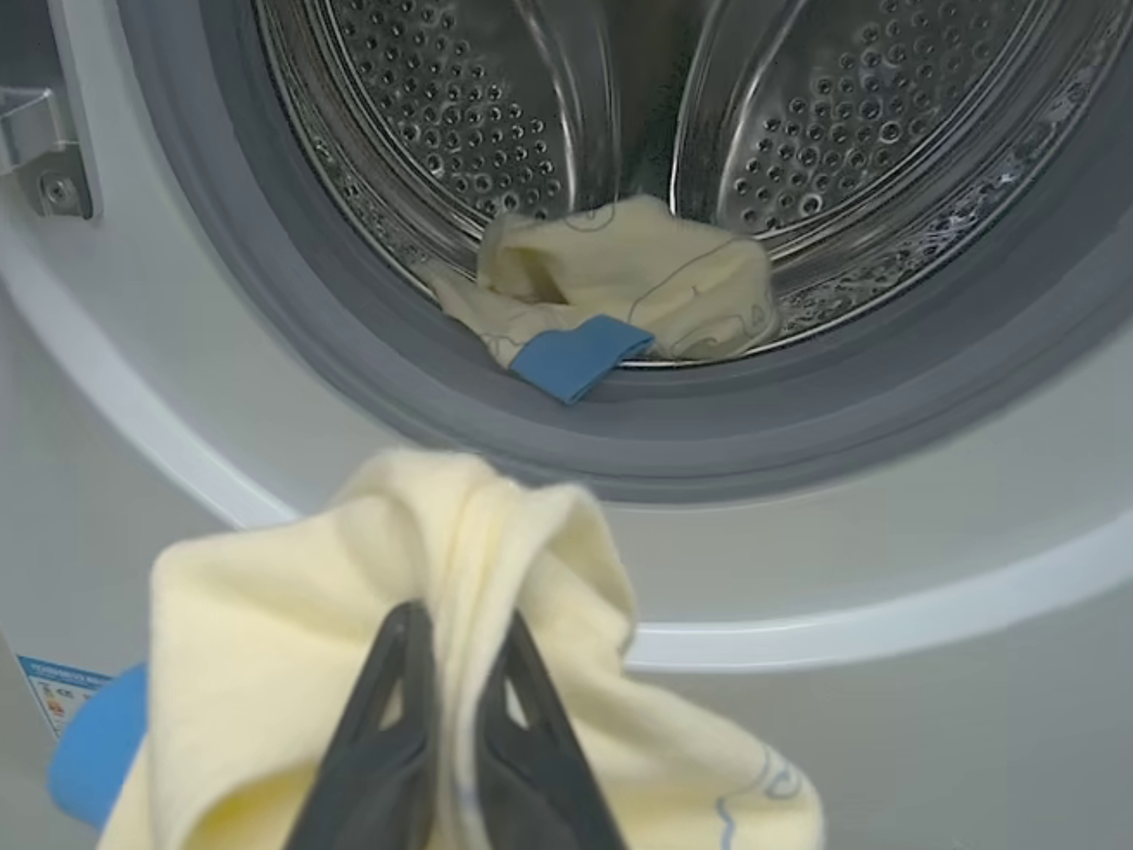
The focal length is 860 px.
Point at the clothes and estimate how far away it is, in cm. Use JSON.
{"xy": [627, 280], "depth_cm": 36.8}
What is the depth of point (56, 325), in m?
0.303
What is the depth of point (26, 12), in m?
0.250
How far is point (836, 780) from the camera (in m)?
0.398
